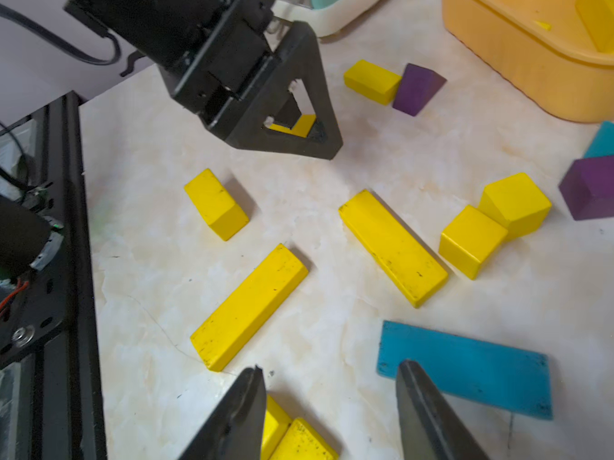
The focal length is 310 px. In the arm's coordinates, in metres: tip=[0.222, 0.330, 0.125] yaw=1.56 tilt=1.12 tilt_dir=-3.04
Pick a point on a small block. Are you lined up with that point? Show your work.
Small block: pixel (240, 316)
Where the gripper would land, going straight down: (371, 417)
Error right in the picture ~ -0.089 m
Error up in the picture ~ 0.056 m
Picture right, in the arm's axes = (cos(yaw), sin(yaw)) = (cos(1.56), sin(1.56)) = (0.011, 1.000)
Picture up, in the arm's axes = (-sin(yaw), cos(yaw)) = (-1.000, 0.011)
Move = error right * picture right + error up * picture up = -0.089 * (0.011, 1.000) + 0.056 * (-1.000, 0.011) = (-0.057, -0.088) m
New position = tip + move = (0.222, 0.330) + (-0.057, -0.088) = (0.165, 0.242) m
Distance to move = sqrt((-0.057)**2 + (-0.088)**2) = 0.105 m
Lined up (within 0.02 m)? 0.105 >= 0.02, so no
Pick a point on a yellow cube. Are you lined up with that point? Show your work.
Yellow cube: pixel (473, 237)
Where the gripper would land, going straight down: (371, 417)
Error right in the picture ~ 0.075 m
Error up in the picture ~ 0.088 m
Picture right, in the arm's axes = (cos(yaw), sin(yaw)) = (cos(1.56), sin(1.56)) = (0.011, 1.000)
Picture up, in the arm's axes = (-sin(yaw), cos(yaw)) = (-1.000, 0.011)
Move = error right * picture right + error up * picture up = 0.075 * (0.011, 1.000) + 0.088 * (-1.000, 0.011) = (-0.087, 0.076) m
New position = tip + move = (0.222, 0.330) + (-0.087, 0.076) = (0.135, 0.406) m
Distance to move = sqrt((-0.087)**2 + 0.076**2) = 0.116 m
Lined up (within 0.02 m)? 0.116 >= 0.02, so no
